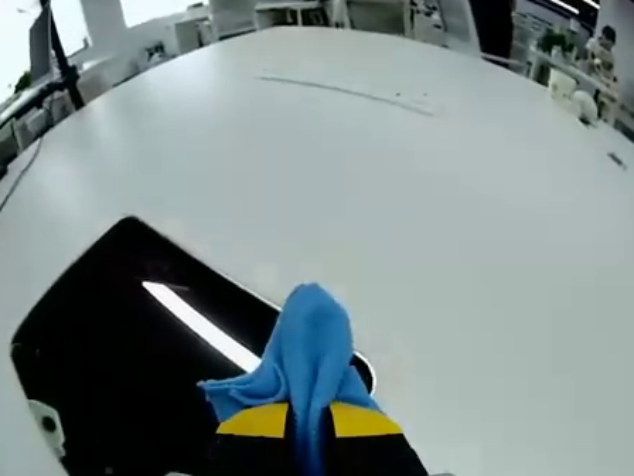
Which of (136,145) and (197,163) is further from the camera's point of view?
(136,145)

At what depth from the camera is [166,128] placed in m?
0.321

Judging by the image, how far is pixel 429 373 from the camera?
0.129 metres

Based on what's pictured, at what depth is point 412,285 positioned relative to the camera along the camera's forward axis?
0.539 feet

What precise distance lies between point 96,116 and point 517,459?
701mm

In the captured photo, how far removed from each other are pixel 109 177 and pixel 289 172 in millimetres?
195

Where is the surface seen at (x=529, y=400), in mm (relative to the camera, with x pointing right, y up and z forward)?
(118, -82, 113)

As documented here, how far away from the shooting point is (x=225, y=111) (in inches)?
13.27

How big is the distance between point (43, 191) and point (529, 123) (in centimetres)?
69.6

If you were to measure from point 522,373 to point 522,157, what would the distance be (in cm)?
25.5

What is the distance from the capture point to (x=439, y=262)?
175 millimetres

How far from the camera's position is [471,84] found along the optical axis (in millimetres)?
452

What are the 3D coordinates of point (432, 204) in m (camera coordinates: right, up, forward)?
(0.086, 0.026, 0.212)

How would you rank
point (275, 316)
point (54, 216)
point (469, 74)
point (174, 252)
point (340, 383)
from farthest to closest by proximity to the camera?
point (469, 74) → point (54, 216) → point (174, 252) → point (275, 316) → point (340, 383)

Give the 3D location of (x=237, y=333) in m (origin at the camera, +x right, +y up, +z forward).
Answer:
(-0.040, -0.048, 0.140)

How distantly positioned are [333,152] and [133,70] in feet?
15.927

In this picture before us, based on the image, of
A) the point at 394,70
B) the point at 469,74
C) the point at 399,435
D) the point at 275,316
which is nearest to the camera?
the point at 399,435

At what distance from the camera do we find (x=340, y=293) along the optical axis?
0.161 m

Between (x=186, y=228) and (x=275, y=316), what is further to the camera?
(x=186, y=228)

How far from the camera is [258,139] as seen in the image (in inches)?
10.97

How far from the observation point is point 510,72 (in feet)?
2.028

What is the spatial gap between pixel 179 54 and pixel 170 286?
4.475 meters

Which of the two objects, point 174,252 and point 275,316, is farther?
point 174,252
